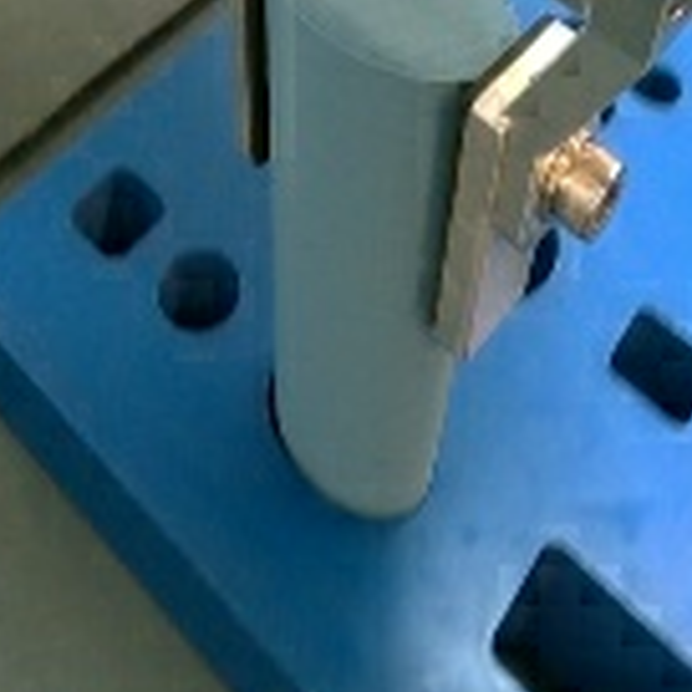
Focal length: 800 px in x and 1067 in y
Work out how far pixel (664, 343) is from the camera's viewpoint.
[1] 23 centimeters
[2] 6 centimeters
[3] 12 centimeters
[1]
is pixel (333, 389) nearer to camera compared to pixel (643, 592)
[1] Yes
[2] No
[1]
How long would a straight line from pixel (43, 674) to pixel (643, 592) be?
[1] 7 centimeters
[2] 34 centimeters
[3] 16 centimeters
[3]
